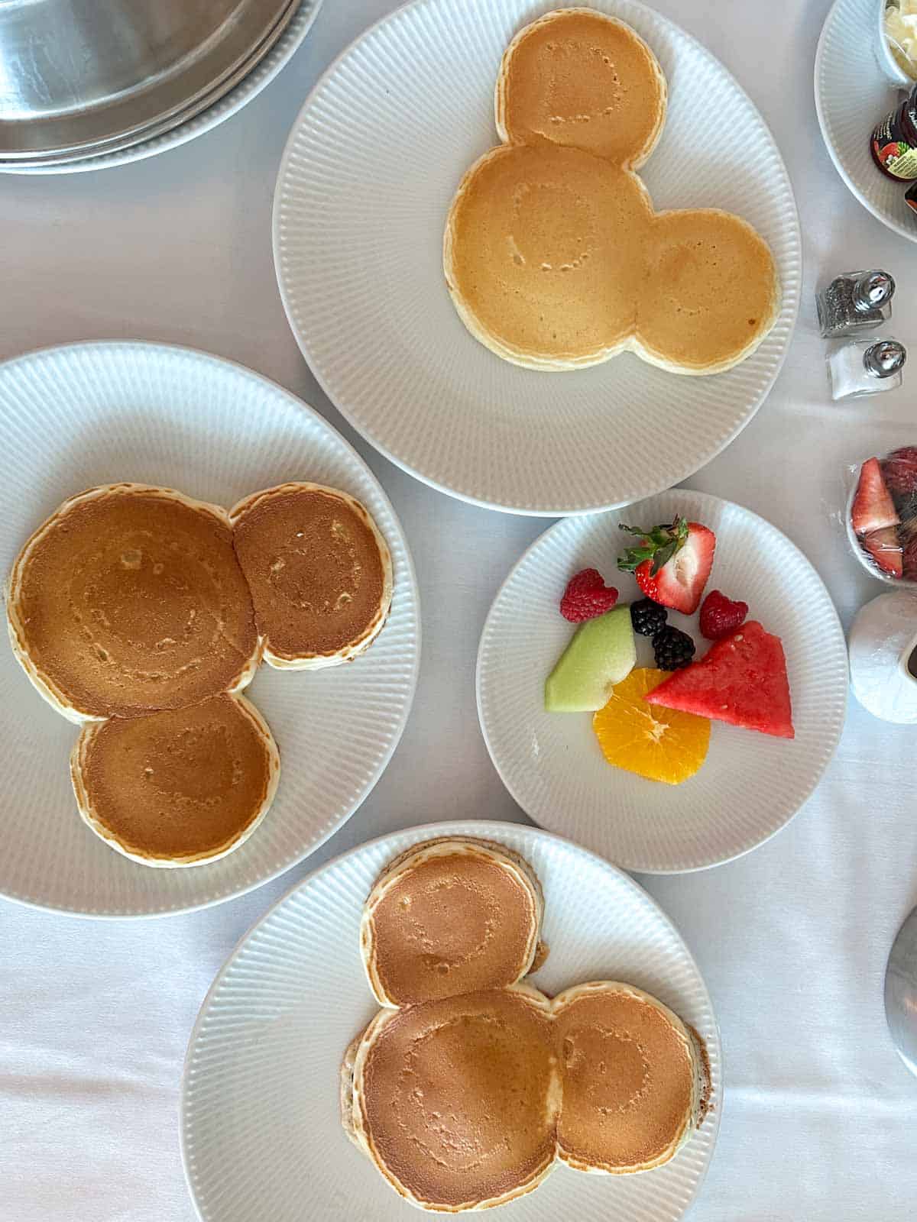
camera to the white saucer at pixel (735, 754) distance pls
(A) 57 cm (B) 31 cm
(A) 57 cm
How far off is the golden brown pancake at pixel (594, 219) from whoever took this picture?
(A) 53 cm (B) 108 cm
(A) 53 cm
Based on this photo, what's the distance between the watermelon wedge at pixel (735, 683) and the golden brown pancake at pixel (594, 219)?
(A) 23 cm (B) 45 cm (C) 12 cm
(A) 23 cm
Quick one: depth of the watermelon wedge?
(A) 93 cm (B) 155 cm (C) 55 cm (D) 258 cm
(C) 55 cm
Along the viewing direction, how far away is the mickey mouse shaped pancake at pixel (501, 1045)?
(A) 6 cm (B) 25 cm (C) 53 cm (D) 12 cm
(C) 53 cm
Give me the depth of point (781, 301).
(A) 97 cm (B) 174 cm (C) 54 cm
(C) 54 cm
